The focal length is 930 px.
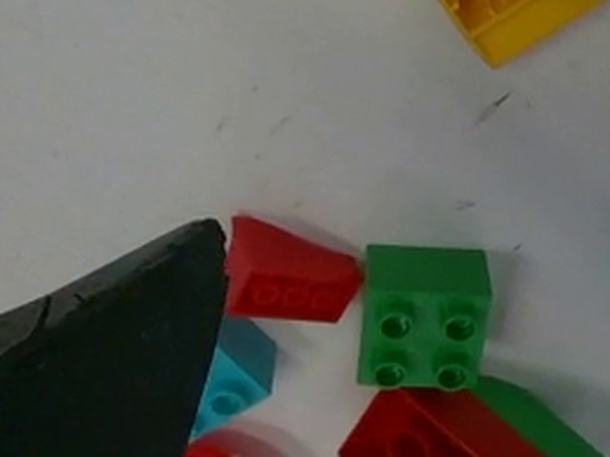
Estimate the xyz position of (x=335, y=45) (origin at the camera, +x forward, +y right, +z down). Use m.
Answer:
(0.212, 0.007, -0.042)

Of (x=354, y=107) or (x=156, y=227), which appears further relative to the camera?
(x=156, y=227)

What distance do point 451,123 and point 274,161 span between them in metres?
0.044

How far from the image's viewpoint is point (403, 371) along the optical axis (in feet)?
0.779

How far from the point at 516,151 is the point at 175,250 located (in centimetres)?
11.6

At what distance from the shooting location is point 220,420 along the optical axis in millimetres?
254

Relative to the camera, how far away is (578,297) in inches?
9.88

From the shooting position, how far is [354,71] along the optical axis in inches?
8.49

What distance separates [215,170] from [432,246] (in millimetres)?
58

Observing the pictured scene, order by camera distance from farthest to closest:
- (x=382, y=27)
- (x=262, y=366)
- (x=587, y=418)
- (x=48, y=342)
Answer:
(x=587, y=418), (x=262, y=366), (x=382, y=27), (x=48, y=342)

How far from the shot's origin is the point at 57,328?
4.19 inches

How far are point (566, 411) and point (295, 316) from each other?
0.093 meters

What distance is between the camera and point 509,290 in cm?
25.0

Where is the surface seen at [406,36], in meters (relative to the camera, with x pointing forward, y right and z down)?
(0.209, 0.023, -0.044)

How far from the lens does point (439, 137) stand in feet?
0.735

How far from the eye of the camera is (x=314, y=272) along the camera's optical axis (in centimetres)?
23.6

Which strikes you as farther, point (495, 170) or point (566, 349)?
point (566, 349)
